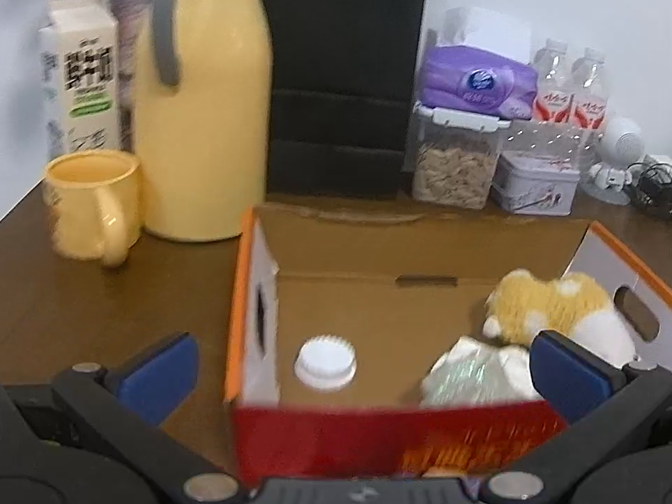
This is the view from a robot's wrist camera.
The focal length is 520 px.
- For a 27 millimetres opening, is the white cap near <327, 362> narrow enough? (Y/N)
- N
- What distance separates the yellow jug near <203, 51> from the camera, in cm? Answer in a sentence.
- The z-distance from the camera to the yellow jug near <203, 51> is 42.3 centimetres.
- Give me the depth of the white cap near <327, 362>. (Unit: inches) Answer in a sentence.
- In this image, the depth of the white cap near <327, 362> is roughly 13.3 inches.
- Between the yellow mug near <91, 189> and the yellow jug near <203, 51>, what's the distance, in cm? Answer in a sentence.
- The segment joining the yellow mug near <91, 189> and the yellow jug near <203, 51> has a length of 15.5 centimetres.
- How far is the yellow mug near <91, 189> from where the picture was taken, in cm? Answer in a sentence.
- Along the camera's viewing axis, the yellow mug near <91, 189> is 40.7 centimetres out.
